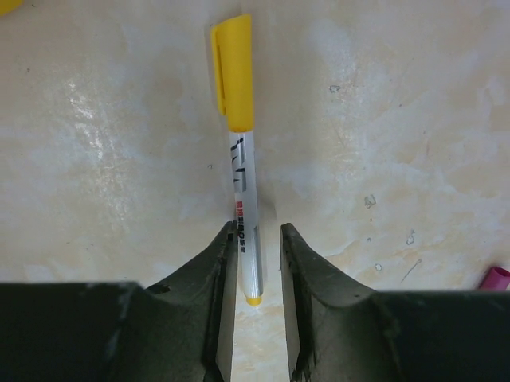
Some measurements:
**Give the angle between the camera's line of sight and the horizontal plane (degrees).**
~62°

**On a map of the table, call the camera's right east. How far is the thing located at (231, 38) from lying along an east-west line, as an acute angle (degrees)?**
~88°

